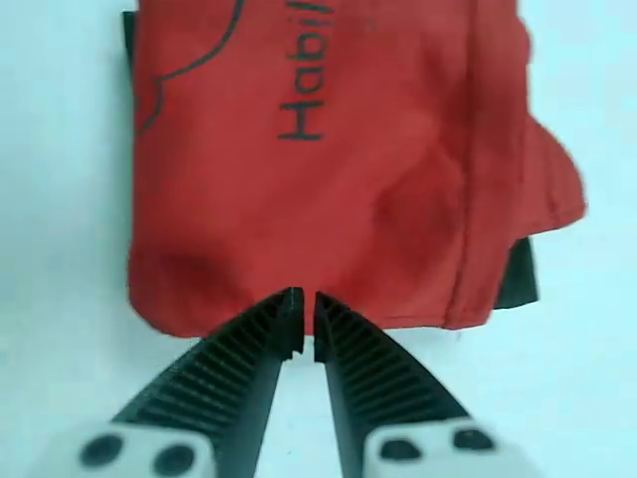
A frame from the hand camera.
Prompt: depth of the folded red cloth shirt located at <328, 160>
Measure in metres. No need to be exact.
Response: 0.18

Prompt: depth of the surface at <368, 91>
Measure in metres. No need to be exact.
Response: 0.18

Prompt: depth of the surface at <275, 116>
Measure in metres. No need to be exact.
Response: 0.18

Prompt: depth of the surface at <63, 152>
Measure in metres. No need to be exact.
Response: 0.22

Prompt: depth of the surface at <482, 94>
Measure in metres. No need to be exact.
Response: 0.17

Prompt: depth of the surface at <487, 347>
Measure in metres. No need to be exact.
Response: 0.24

